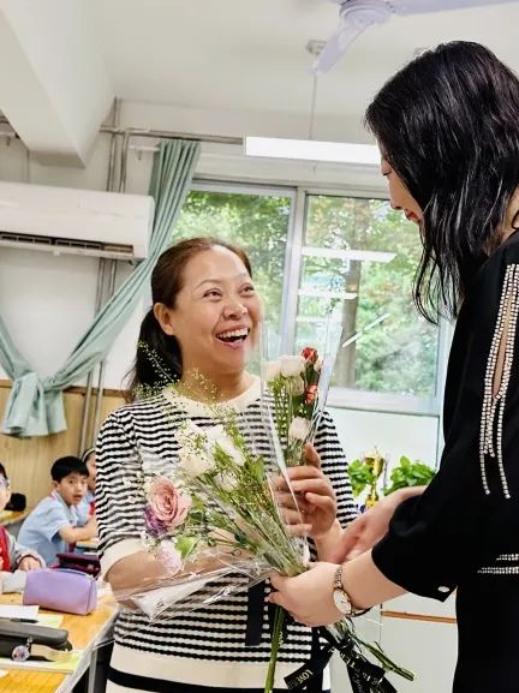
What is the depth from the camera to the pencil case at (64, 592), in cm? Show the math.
Edge pixels: (24, 585), (97, 596)
Real size across the view ≈ 25.7 cm
Size in pixels = sqrt((97 - 24)^2 + (596 - 585)^2) = 74 px
Focal length ≈ 970 px
Depth = focal length * real size / size in pixels = 970 * 25.7 / 74 = 336.9 cm
